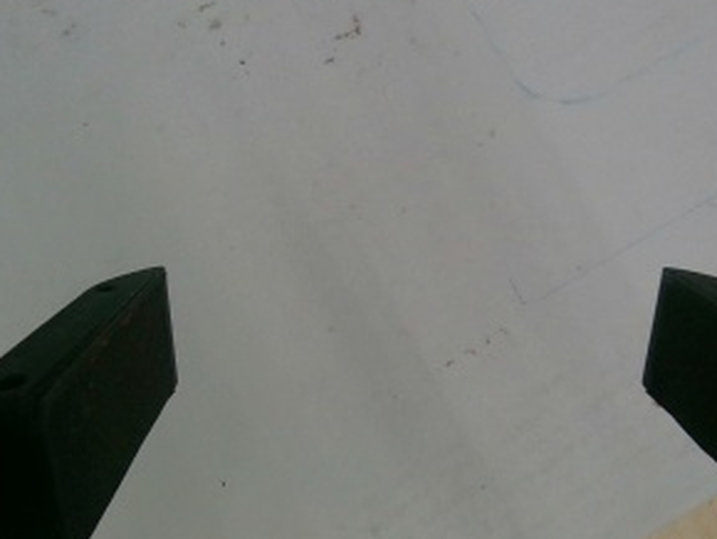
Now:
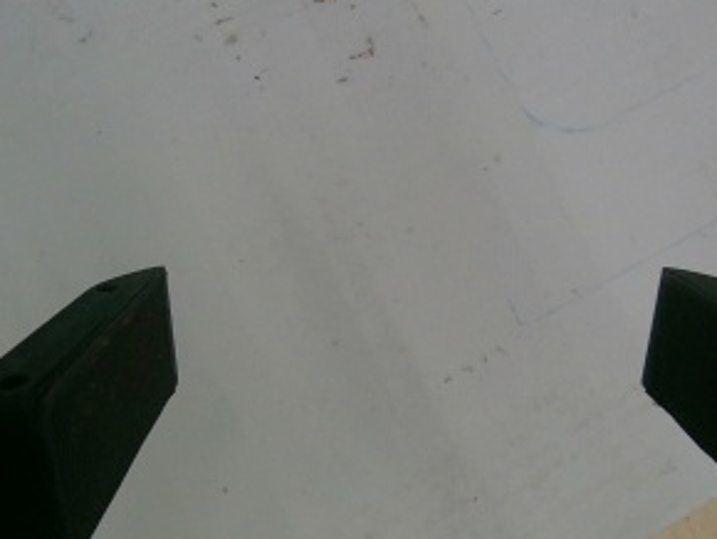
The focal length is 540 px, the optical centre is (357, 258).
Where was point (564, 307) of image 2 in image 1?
[569, 284]
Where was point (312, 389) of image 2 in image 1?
[310, 377]
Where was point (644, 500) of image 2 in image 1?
[662, 483]
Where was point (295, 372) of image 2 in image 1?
[292, 360]
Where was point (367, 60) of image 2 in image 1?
[353, 39]
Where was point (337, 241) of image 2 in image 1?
[330, 224]
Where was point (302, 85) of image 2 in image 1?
[289, 68]
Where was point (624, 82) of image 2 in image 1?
[622, 50]
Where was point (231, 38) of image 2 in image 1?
[214, 23]
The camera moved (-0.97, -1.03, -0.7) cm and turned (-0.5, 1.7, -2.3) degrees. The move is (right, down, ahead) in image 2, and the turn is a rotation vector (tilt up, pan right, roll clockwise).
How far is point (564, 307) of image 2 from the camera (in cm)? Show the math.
In image 1: (569, 284)
Lens distortion: small
With the camera's turn undone = (569, 284) rotated by (0.5, -1.7, 2.3) degrees = (550, 287)
Parallax in y = 287 - 307 = -20 px
Pixels from centre = 287 - 258 = 29 px
Depth = (focal length * move down - pixels from centre * move ahead) / parallax = (540 * (-1.03) - 29 * (-0.7)) / (-20) = (-556.2 - (-20.3)) / (-20) = -535.9 / (-20) = 26.8 cm
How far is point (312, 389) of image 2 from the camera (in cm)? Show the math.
In image 1: (310, 377)
Lens distortion: small
With the camera's turn undone = (310, 377) rotated by (0.5, -1.7, 2.3) degrees = (289, 370)
Parallax in x = 289 - 312 = -23 px
Pixels from centre = 289 - 357 = -68 px
Depth = (focal length * move right - pixels from centre * move ahead) / parallax = (540 * (-0.97) - (-68) * (-0.7)) / (-23) = (-523.8 - 47.6) / (-23) = -571.4 / (-23) = 24.8 cm
